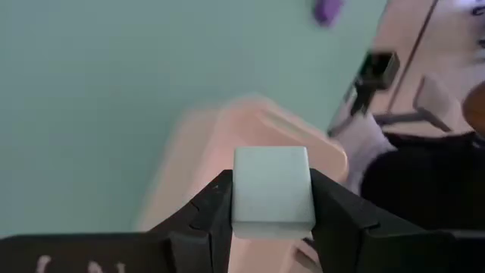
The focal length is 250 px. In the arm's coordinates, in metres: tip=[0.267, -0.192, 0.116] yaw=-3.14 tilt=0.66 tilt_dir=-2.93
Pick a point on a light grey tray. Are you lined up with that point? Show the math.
Light grey tray: pixel (228, 144)
Going straight down, the gripper lands at: (165, 136)
Gap right in the picture ≈ 0.059 m
Gap up in the picture ≈ -0.014 m
Picture right, in the arm's axes = (cos(yaw), sin(yaw)) = (cos(-3.14), sin(-3.14)) = (-1.000, -0.002)
Picture up, in the arm's axes = (-sin(yaw), cos(yaw)) = (0.002, -1.000)
Move = gap right · picture right + gap up · picture up = 0.059 · (-1.000, -0.002) + (-0.014) · (0.002, -1.000) = (-0.059, 0.014) m
Target = tip + move = (0.267, -0.192) + (-0.059, 0.014) = (0.208, -0.178) m
Distance to move = √((-0.059)² + 0.014²) = 0.061 m
Lined up (within 0.02 m)? 0.061 ≥ 0.02, so no
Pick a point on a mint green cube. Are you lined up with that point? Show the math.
Mint green cube: pixel (272, 182)
Going straight down, the gripper lands at: (165, 136)
Gap right in the picture ≈ -0.010 m, after correcting for the viewing angle (in raw pixels, the point is right of the landing spot)
Gap up in the picture ≈ 0.007 m, after correcting for the viewing angle (in raw pixels, the point is below the landing spot)
Picture right, in the arm's axes = (cos(yaw), sin(yaw)) = (cos(-3.14), sin(-3.14)) = (-1.000, -0.002)
Picture up, in the arm's axes = (-sin(yaw), cos(yaw)) = (0.002, -1.000)
Move = gap right · picture right + gap up · picture up = -0.010 · (-1.000, -0.002) + 0.007 · (0.002, -1.000) = (0.010, -0.007) m
Target = tip + move = (0.267, -0.192) + (0.010, -0.007) = (0.277, -0.199) m
Distance to move = √(0.010² + (-0.007)²) = 0.012 m
Lined up (within 0.02 m)? 0.012 < 0.02, so yes
